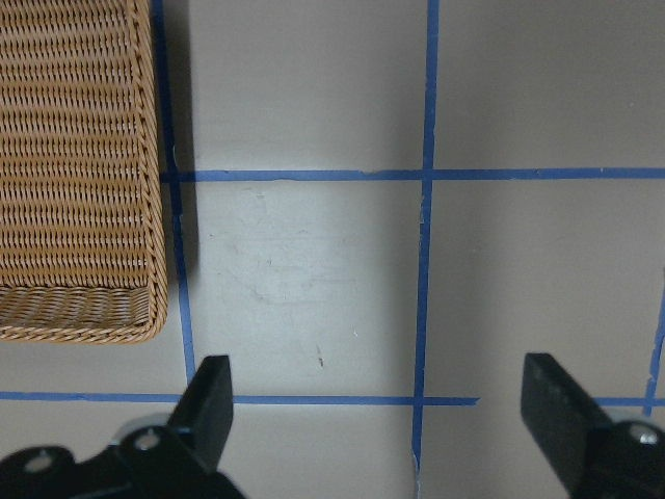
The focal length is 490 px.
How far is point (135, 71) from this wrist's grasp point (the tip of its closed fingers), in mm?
316

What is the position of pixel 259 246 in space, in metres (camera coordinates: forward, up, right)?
(0.469, 0.001, -0.079)

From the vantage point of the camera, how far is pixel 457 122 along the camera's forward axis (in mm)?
434

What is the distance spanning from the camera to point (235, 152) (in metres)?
0.446

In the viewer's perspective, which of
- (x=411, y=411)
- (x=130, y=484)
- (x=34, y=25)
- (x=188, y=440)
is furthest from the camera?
(x=411, y=411)

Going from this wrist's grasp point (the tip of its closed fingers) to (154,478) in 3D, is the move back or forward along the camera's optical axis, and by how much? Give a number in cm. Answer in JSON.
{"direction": "back", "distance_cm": 7.4}

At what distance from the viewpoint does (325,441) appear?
0.523 metres

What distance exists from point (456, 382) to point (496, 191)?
0.198m

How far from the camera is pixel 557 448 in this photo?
12.1cm

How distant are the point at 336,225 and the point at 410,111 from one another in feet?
0.404

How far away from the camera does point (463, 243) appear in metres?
0.462

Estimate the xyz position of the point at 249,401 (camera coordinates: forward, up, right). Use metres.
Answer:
(0.514, -0.163, -0.096)

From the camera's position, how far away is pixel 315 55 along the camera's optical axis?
0.423 m

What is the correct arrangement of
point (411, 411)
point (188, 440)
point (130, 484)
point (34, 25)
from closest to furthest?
1. point (130, 484)
2. point (188, 440)
3. point (34, 25)
4. point (411, 411)

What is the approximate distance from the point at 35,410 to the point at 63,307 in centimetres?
14.9

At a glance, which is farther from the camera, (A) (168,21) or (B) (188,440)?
(A) (168,21)

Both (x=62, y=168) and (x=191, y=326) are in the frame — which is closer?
(x=62, y=168)

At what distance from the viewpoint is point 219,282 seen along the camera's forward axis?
0.480 metres

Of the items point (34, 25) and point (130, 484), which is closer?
point (130, 484)

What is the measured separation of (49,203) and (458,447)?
1.565 ft

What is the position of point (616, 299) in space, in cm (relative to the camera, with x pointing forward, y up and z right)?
(47.2, -5.1, 26.8)

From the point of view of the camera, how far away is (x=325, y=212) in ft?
1.505

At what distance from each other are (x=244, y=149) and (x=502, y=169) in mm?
236

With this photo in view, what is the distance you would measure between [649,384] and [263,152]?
17.76 inches

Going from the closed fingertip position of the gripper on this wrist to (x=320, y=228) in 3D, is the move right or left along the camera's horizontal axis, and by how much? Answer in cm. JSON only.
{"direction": "left", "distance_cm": 3.1}

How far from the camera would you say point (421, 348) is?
19.36 inches

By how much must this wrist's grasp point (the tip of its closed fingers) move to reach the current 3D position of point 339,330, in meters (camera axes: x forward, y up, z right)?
(0.330, -0.044, -0.013)
